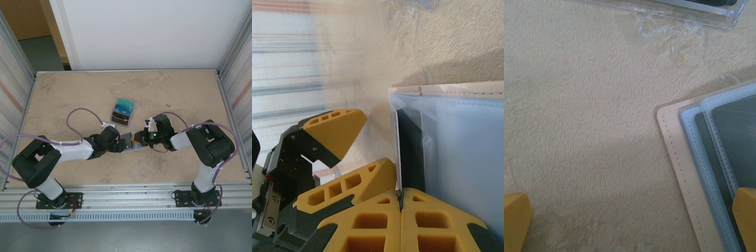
Relative to the gripper, how far over to the left or right is the dark card at (410,152)? In mm, please. Format: JSON Count right as positive. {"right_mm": 5}
What's the approach distance from the fingertips to the dark card at (410,152)? In mm, please. Format: JSON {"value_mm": 47}
